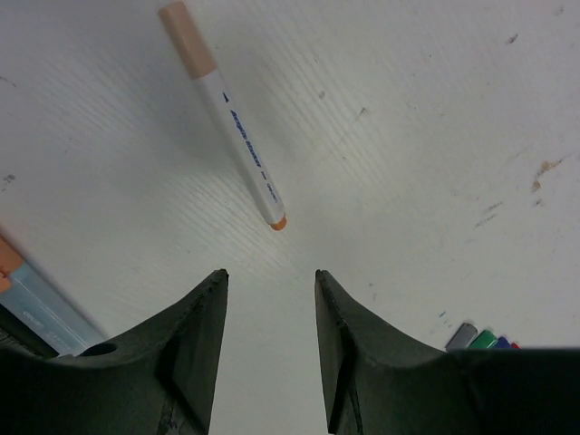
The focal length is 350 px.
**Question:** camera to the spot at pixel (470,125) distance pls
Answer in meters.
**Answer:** Close to 0.210 m.

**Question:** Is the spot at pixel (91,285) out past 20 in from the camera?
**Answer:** no

